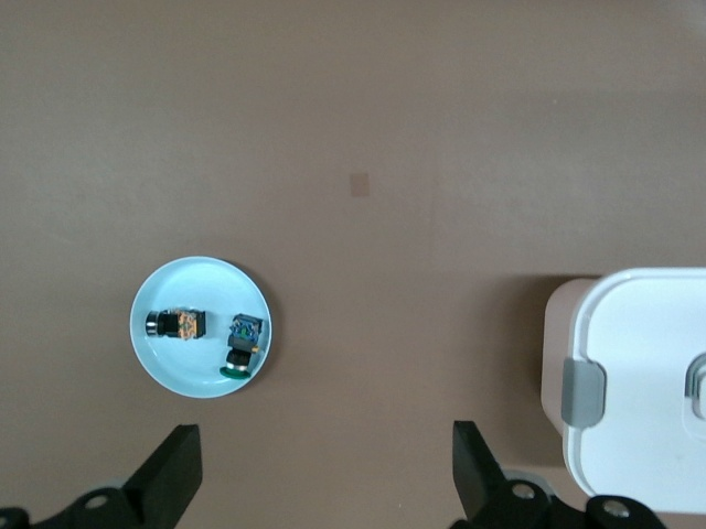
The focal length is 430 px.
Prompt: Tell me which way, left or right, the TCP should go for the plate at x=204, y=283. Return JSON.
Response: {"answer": "left"}

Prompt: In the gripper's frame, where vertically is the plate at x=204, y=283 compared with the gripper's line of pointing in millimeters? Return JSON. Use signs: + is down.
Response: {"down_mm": -8}

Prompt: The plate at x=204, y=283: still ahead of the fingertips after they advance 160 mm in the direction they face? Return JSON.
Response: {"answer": true}

